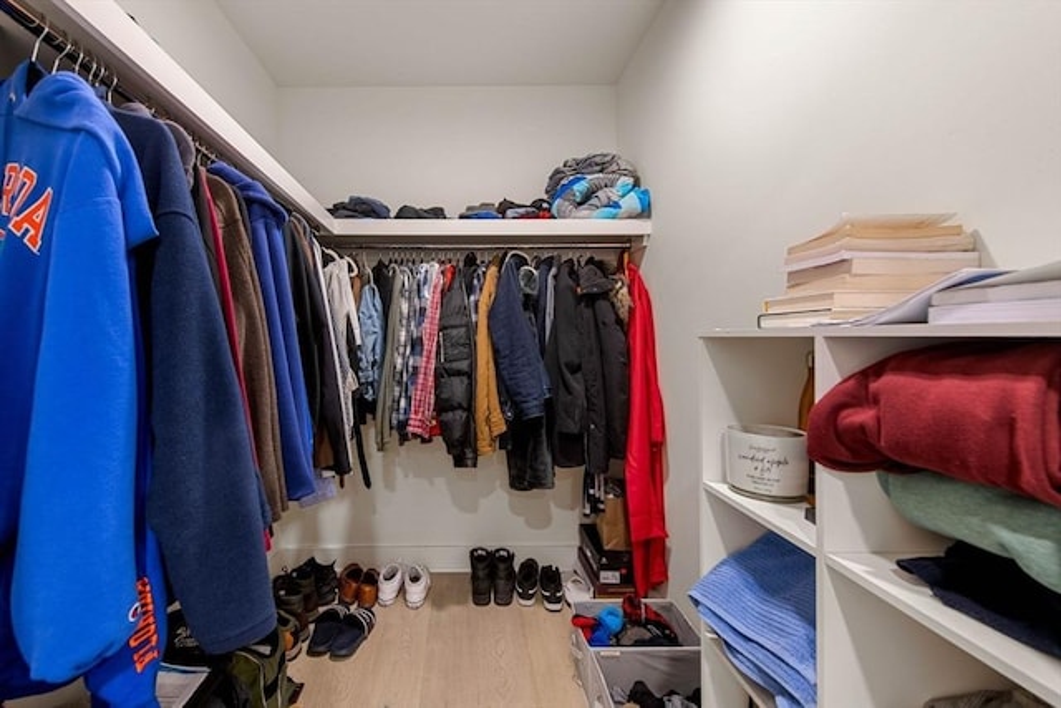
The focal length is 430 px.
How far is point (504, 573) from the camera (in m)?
2.070
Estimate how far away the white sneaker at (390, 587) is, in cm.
206.6
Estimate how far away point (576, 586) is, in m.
2.057
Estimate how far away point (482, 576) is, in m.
2.066
